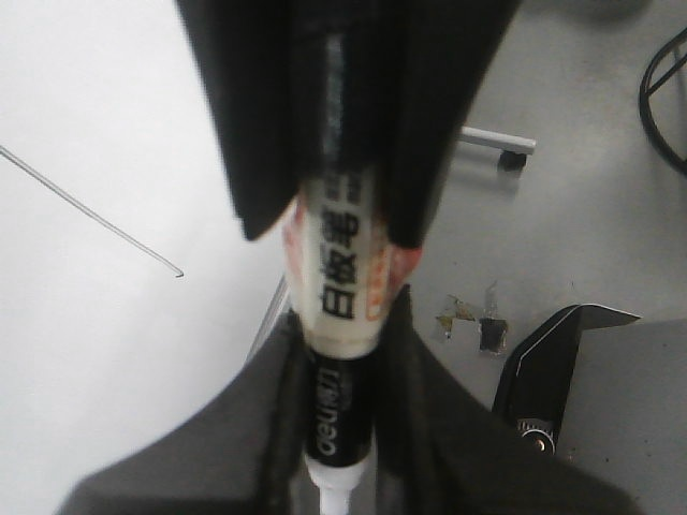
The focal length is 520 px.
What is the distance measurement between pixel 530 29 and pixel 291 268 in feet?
4.954

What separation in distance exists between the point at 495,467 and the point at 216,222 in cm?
30.4

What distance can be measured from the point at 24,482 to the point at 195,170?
19.8cm

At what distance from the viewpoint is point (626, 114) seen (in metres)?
1.251

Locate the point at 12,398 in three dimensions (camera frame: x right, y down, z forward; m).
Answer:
(-0.174, 0.087, 0.278)

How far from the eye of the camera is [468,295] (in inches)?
44.39

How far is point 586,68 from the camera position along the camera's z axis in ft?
4.352

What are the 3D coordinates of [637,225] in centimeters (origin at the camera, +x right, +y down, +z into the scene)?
(62.3, -1.7, 112.9)

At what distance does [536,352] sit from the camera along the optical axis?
87.1 cm

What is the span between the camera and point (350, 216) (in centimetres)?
8.6

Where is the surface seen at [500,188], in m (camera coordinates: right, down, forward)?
(0.362, -0.105, 1.221)

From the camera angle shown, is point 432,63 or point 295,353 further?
point 295,353

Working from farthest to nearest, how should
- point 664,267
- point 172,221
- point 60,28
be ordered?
point 664,267 > point 172,221 > point 60,28

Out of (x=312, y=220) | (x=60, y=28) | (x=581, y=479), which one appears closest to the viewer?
(x=581, y=479)

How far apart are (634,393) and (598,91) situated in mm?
901

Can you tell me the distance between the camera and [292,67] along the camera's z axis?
0.074 meters

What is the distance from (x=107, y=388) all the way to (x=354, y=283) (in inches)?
10.59

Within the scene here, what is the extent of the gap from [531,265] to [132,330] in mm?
970

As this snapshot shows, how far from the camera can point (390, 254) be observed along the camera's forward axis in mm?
92

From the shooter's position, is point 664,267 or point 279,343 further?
point 664,267

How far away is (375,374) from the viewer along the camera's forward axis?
0.107 m

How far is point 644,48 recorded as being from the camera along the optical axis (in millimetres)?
1318

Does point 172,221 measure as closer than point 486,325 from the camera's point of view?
Yes
